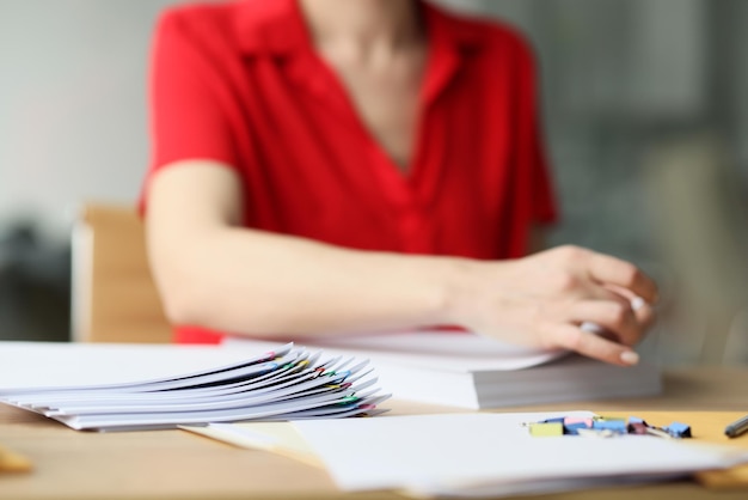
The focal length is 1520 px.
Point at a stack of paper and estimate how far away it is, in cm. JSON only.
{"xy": [484, 371], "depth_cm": 110.0}
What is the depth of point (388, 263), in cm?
127.6
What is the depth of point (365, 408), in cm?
101.8
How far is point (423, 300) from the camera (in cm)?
122.8
